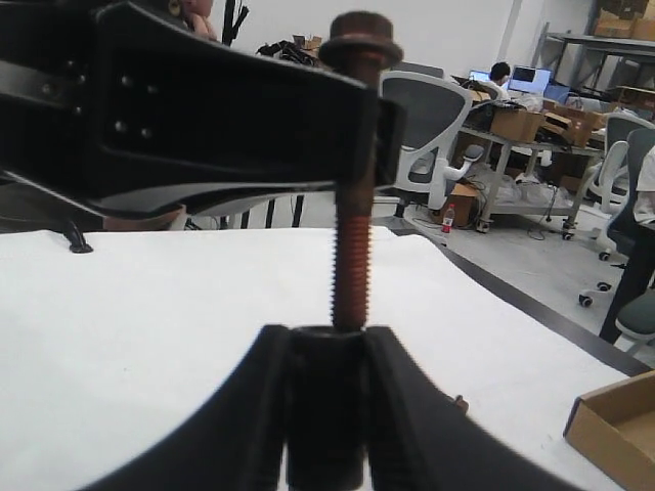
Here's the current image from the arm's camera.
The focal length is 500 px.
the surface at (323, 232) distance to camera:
31.3 in
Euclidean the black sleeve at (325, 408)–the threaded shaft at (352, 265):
1.2 in
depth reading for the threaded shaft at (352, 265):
4.4 in
